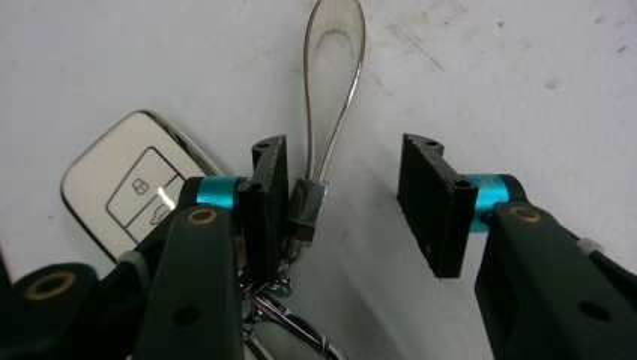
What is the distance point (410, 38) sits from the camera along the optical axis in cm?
12.6

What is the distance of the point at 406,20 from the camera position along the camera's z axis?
128 millimetres

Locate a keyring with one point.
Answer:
(289, 323)

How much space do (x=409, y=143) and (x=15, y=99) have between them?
15.0 centimetres

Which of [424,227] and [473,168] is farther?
[473,168]

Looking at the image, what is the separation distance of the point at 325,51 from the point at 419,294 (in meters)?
0.092

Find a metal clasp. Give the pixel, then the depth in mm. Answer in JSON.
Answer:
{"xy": [307, 210], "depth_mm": 92}

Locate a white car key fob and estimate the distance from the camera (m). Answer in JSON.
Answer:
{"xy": [128, 188], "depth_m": 0.107}

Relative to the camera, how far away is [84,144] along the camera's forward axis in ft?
0.393

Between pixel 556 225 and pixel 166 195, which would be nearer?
pixel 556 225

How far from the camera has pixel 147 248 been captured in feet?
0.222

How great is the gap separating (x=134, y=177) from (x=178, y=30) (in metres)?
0.066

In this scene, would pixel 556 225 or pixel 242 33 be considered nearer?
pixel 556 225

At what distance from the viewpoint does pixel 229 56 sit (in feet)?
0.418

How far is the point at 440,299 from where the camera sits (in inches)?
3.85

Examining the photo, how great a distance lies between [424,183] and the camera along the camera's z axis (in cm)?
8.4

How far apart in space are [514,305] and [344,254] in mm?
50

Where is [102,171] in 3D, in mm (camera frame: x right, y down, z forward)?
(-72, -3, 109)

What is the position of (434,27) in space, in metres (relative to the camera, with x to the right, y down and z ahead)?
(0.046, -0.059, 0.127)

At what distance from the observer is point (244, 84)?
4.85 inches
